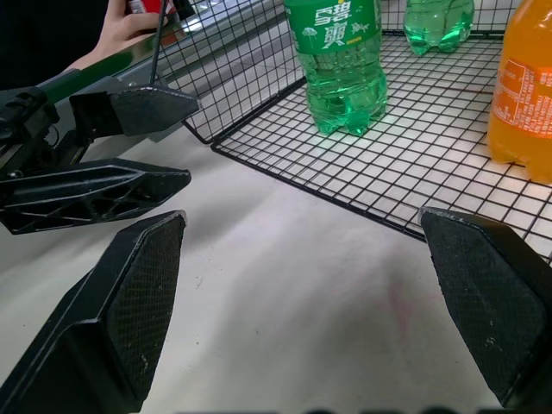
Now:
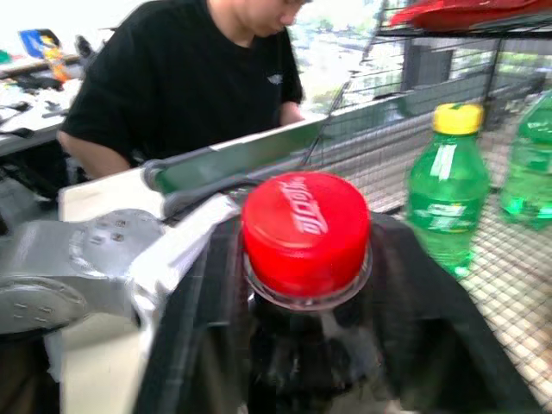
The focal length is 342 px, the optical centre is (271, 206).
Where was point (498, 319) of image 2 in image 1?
[424, 136]
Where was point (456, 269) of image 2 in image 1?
[370, 96]
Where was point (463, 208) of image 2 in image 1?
[353, 5]
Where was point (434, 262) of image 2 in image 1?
on the gripper
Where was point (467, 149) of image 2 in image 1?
out of view
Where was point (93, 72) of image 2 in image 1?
out of view
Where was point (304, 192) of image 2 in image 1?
out of view
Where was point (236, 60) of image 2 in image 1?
out of view
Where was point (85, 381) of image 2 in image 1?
out of view
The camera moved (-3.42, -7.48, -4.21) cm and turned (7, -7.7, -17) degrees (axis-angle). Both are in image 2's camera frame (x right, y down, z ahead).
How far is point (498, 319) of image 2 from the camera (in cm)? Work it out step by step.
Match in image 1: (424, 136)
Lens distortion: small
With the camera's turn undone = (424, 136) rotated by (-7, 7.7, 17) degrees = (490, 232)
Shift in y = 232 - 319 = -87 px
Pixels from centre = 232 - 206 = 26 px
Depth = (focal length * move down - pixels from centre * move ahead) / shift = (342 * (-7.48) - 26 * (-4.21)) / (-87) = (-2558.16 - (-109.46)) / (-87) = -2448.7 / (-87) = 28.1 cm
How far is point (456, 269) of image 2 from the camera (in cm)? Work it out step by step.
Match in image 1: (370, 96)
Lens distortion: small
With the camera's turn undone = (370, 96) rotated by (-7, 7.7, 17) degrees = (441, 176)
Shift in y = 176 - 269 = -93 px
Pixels from centre = 176 - 206 = -30 px
Depth = (focal length * move down - pixels from centre * move ahead) / shift = (342 * (-7.48) - (-30) * (-4.21)) / (-93) = (-2558.16 - 126.3) / (-93) = -2684.46 / (-93) = 28.9 cm
